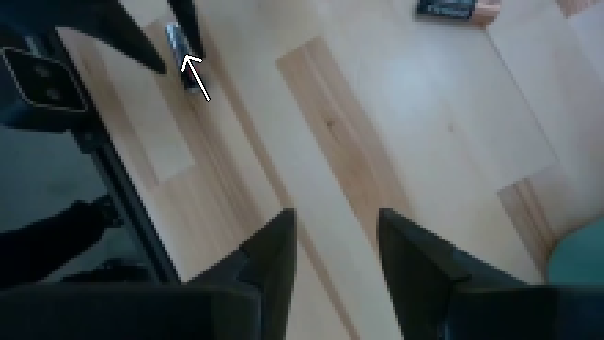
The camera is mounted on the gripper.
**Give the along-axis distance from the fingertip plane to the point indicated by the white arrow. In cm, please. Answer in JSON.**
{"result_cm": 14}

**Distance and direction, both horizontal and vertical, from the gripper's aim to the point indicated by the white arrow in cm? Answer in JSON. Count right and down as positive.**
{"right_cm": -10, "down_cm": -6}

